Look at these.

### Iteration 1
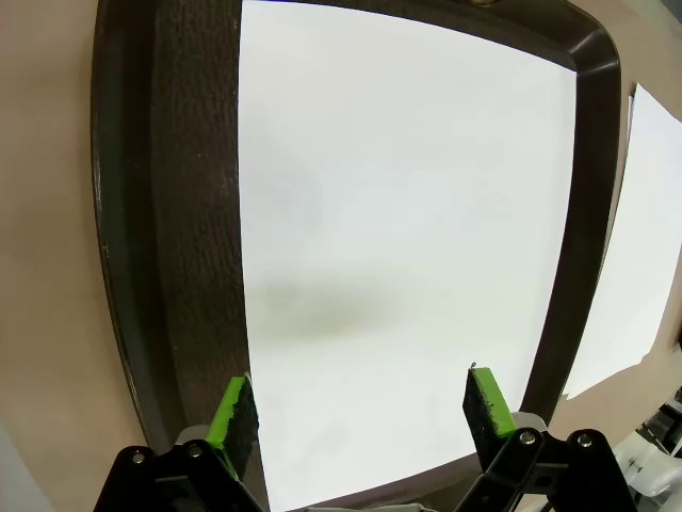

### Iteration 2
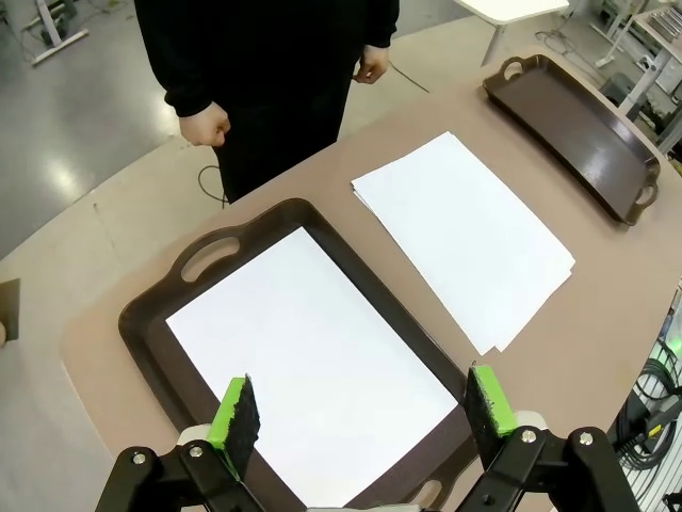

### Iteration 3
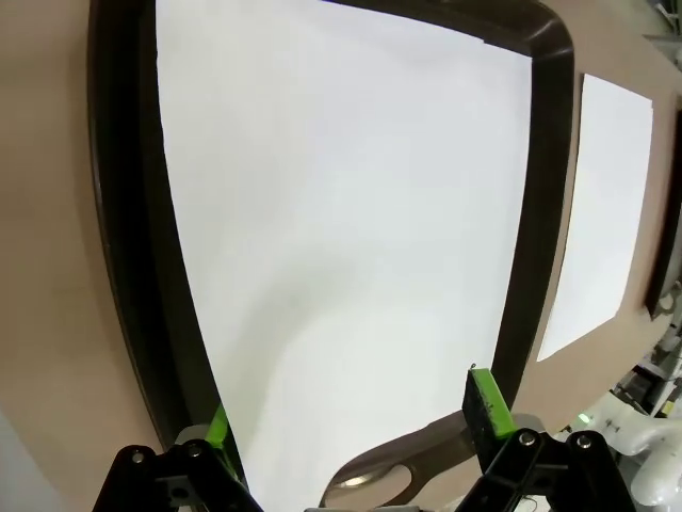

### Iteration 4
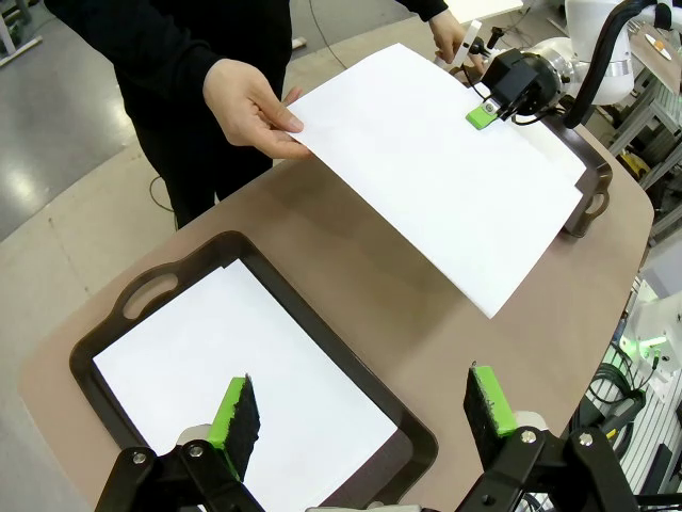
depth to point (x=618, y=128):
207.9 cm
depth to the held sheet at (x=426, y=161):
38.4 cm
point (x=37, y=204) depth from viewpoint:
135.6 cm
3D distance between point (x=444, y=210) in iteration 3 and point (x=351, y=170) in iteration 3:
7.3 cm
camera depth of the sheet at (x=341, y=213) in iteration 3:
20.2 cm
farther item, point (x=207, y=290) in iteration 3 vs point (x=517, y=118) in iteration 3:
point (x=517, y=118) in iteration 3
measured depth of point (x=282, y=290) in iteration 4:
48.0 cm
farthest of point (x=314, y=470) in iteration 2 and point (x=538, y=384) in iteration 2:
point (x=538, y=384) in iteration 2
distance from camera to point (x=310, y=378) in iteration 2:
43.0 cm
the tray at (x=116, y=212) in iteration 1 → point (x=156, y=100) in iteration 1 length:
4.7 cm
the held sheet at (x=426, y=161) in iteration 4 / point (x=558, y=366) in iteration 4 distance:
38.7 cm
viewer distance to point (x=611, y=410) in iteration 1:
42.2 cm
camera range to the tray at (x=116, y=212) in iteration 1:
13.2 cm
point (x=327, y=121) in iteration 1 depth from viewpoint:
15.9 cm
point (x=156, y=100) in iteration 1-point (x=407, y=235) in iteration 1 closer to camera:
point (x=156, y=100) in iteration 1
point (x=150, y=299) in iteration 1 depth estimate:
15.3 cm
